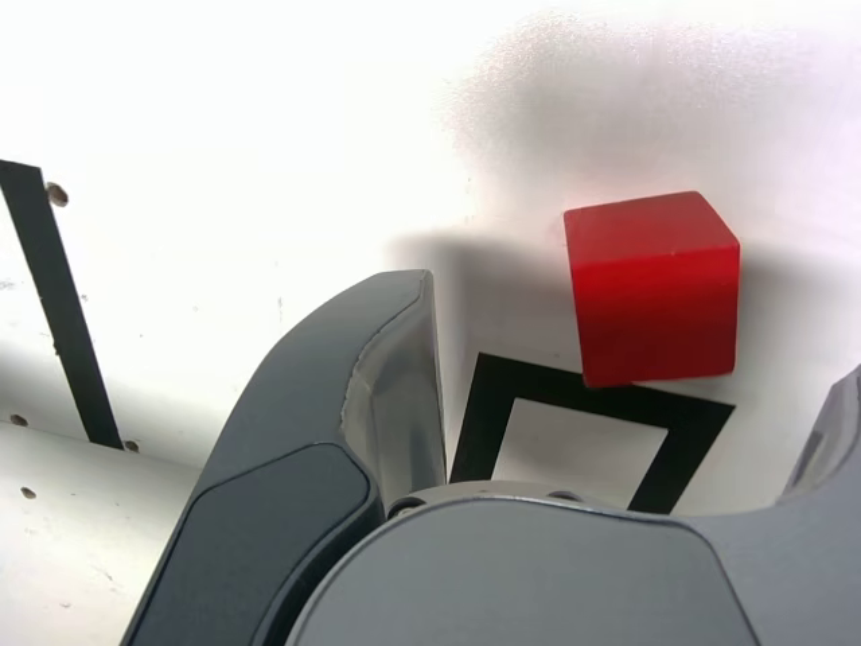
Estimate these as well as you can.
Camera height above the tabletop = 6.5 in
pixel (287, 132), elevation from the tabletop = 0.0 in
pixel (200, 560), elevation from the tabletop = 5.2 in
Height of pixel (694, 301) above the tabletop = 1.7 in
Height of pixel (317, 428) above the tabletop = 4.4 in
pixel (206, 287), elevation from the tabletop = 0.0 in
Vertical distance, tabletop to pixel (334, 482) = 4.7 in
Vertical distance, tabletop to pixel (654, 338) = 1.7 in
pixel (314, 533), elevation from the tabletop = 5.0 in
